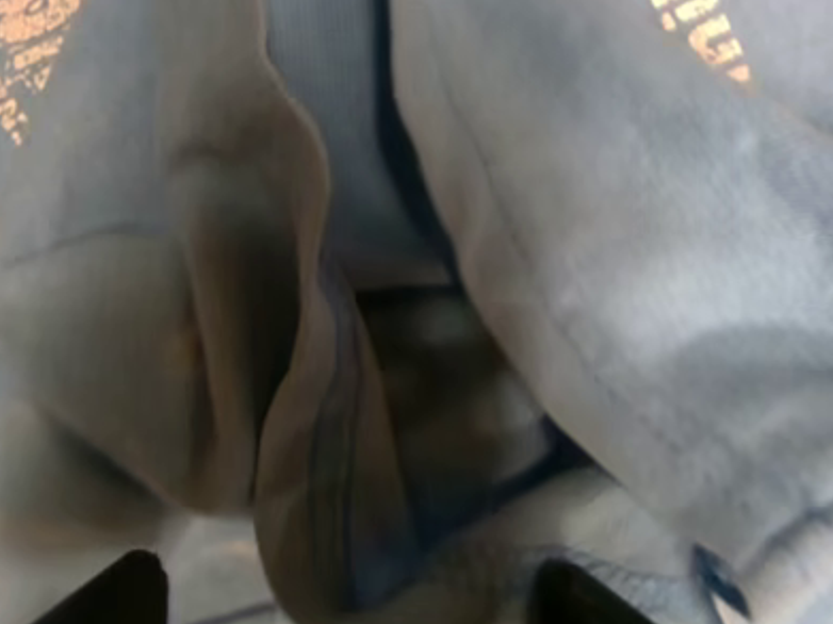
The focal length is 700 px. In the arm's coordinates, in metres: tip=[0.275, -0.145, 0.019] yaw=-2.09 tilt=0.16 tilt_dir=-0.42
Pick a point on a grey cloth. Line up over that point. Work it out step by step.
Grey cloth: pixel (103, 331)
Spot straight below the gripper: (354, 532)
Gap right in the image ≈ -0.038 m
Gap up in the image ≈ 0.031 m
Image right, in the arm's axes = (cos(yaw), sin(yaw)) = (cos(-2.09), sin(-2.09)) = (-0.496, -0.868)
Image up, in the arm's axes = (-sin(yaw), cos(yaw)) = (0.868, -0.496)
Move = gap right · image right + gap up · image up = -0.038 · (-0.496, -0.868) + 0.031 · (0.868, -0.496) = (0.046, 0.018) m
New position = tip + move = (0.275, -0.145) + (0.046, 0.018) = (0.321, -0.127) m
Distance to move = √(0.046² + 0.018²) = 0.049 m
Lined up before moving (within 0.02 m)? 0.049 ≥ 0.02, so no
